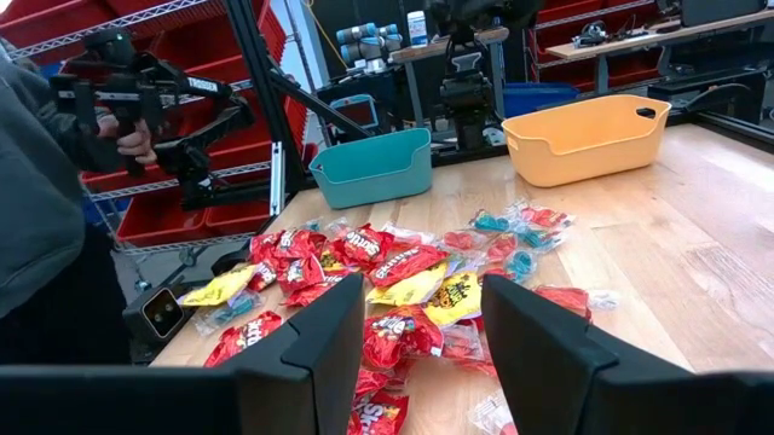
Moving straight at a fixed speed, which of the yellow packet seen at (x=226, y=284) or the candy seen at (x=402, y=334) would take the camera fewer seconds to touch?
The candy.
If this photo were printed across a two-page spread, which page would the red packet seen at (x=240, y=337) be on, left or right?
Left.
Reading this image like a line of Arabic text, which would you reach first, the candy seen at (x=402, y=334) or the yellow packet seen at (x=226, y=284)?
The candy.
If a second camera were placed far out along the first camera's view direction, facing back at it, which object would it see as closer, the candy seen at (x=402, y=334) or the yellow packet seen at (x=226, y=284)?
The yellow packet.
Looking from the camera, where would a wedge on the candy seen at (x=402, y=334) stop it from drifting sideways into the yellow packet seen at (x=226, y=284), right or left?
Left.
